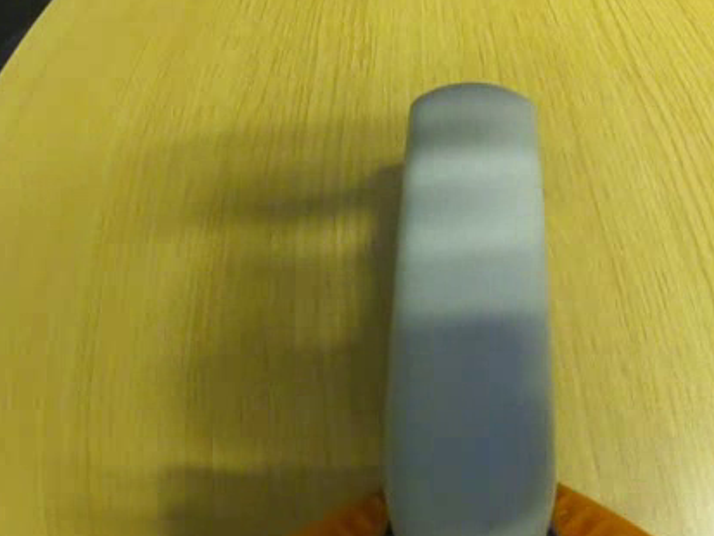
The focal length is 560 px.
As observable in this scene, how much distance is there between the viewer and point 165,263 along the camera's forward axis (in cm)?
21.1

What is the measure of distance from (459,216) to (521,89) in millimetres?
102

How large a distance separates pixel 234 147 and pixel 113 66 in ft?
0.482

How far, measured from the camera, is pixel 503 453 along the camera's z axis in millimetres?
108

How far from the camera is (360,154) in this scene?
0.207 meters

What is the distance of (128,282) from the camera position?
212 millimetres

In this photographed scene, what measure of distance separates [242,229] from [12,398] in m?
0.141

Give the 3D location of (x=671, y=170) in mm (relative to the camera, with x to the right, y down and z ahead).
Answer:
(108, -38, 166)

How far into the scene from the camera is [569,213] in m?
0.173

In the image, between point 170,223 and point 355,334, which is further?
point 170,223

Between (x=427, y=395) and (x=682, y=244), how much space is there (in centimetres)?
10.5

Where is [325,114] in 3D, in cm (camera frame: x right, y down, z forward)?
(-1.4, -7.1, 22.1)

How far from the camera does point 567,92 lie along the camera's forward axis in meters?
0.192

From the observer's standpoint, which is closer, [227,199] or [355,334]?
[355,334]

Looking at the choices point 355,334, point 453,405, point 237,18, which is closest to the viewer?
point 453,405

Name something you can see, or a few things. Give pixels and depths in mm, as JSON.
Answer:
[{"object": "broom", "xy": [471, 299], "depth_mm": 123}]

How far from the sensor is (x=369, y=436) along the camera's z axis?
0.515 ft

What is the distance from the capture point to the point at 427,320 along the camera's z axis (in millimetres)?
123
